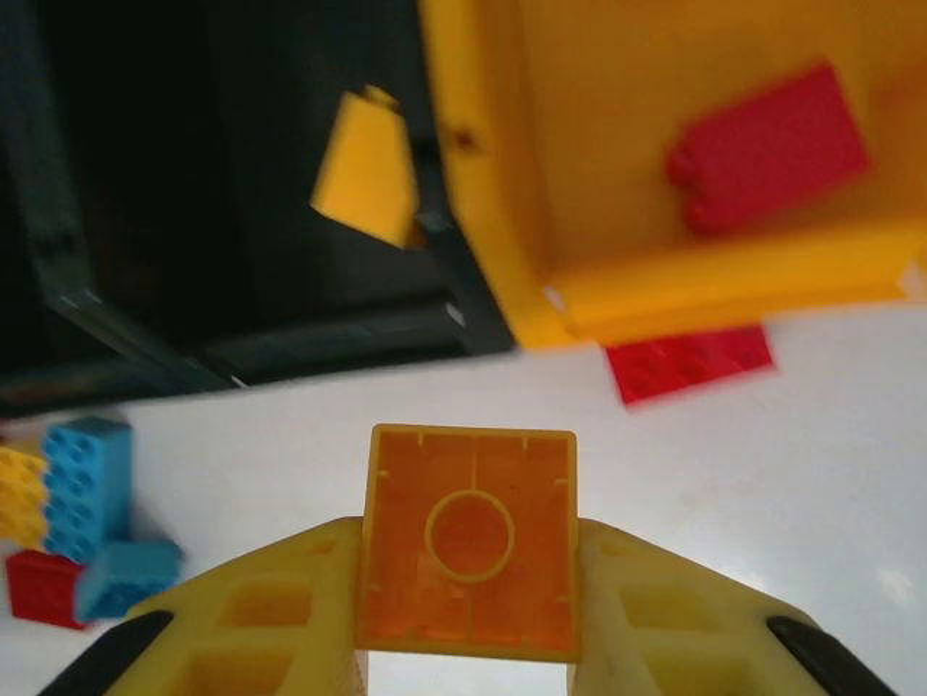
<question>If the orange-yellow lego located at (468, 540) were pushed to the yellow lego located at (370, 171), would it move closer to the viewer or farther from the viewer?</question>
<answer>Farther</answer>
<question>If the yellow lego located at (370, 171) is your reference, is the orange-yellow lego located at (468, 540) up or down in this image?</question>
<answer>Down</answer>
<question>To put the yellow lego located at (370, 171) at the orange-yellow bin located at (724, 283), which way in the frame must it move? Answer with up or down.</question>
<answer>Down</answer>
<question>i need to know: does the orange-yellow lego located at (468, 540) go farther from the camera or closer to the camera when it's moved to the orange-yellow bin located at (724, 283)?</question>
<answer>Farther</answer>
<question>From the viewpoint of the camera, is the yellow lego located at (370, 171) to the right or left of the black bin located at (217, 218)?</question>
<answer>Right</answer>
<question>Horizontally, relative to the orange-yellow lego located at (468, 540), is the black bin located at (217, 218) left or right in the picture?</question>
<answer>Left</answer>
